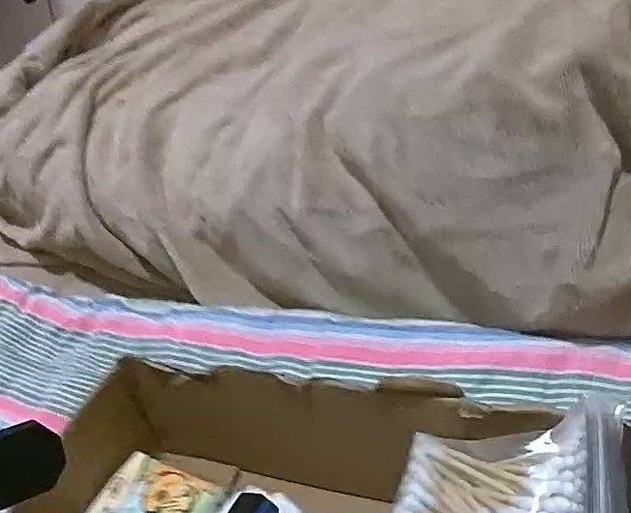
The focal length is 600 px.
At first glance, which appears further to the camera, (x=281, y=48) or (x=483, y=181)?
(x=281, y=48)

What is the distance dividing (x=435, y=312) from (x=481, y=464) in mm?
162

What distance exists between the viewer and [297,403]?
0.252m

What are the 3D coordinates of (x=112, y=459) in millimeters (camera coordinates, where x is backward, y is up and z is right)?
(-284, -98, -109)

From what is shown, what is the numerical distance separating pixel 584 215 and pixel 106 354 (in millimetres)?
313

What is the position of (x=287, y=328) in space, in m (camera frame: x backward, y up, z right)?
(-0.360, -0.043, -0.017)

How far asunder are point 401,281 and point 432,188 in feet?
0.196

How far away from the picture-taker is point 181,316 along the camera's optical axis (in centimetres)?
39.2

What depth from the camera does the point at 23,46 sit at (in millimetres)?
1707

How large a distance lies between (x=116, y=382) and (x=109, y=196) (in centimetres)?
24.5

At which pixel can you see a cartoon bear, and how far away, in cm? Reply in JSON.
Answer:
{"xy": [163, 496], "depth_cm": 25.7}

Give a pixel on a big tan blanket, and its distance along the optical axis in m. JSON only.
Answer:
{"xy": [569, 123], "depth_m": 0.278}

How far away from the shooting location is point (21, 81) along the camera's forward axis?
2.158 feet

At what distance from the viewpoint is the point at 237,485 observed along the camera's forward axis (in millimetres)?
285

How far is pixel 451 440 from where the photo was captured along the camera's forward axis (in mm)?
202

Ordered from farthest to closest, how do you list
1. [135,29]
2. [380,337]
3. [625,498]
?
[135,29] → [380,337] → [625,498]

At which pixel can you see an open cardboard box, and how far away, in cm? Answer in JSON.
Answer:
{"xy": [240, 413], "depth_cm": 27.3}

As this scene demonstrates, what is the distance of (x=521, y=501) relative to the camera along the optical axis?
0.535 feet

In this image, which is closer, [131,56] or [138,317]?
[138,317]

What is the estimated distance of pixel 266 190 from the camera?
1.314 ft
